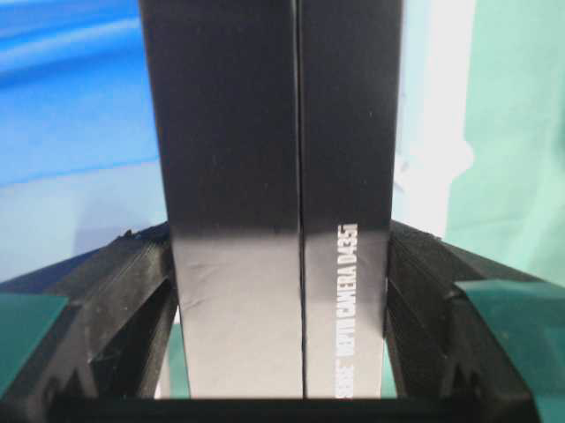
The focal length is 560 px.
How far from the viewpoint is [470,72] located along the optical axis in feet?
1.409

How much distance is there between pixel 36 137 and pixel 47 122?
1.1 centimetres

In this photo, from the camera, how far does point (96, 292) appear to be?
0.102m

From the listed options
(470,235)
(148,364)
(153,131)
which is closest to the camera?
(148,364)

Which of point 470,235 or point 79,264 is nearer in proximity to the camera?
point 79,264

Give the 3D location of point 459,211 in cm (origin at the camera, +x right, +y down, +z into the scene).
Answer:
(16.2, 0.3, 48.7)

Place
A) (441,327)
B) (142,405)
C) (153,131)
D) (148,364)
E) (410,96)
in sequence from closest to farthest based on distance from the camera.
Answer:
(142,405) < (441,327) < (148,364) < (410,96) < (153,131)

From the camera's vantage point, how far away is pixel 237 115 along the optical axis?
120mm

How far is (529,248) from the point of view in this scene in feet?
1.731

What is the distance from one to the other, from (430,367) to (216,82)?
76 millimetres

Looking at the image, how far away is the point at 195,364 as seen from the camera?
14.0 cm

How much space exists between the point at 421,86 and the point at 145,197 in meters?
0.220

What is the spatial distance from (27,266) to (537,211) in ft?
1.415

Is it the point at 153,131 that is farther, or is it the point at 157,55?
the point at 153,131

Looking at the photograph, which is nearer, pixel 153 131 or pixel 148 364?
pixel 148 364

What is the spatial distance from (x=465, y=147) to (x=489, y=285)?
178 millimetres

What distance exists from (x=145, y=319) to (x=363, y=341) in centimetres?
5.5

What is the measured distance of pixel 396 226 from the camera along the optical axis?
14.7 cm

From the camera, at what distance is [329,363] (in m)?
0.143

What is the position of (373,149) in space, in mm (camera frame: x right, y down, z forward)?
(22, -13, 125)

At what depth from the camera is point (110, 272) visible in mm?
112

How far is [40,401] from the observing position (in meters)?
0.086

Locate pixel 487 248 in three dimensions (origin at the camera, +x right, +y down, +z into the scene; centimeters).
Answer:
(19.7, 3.8, 51.4)
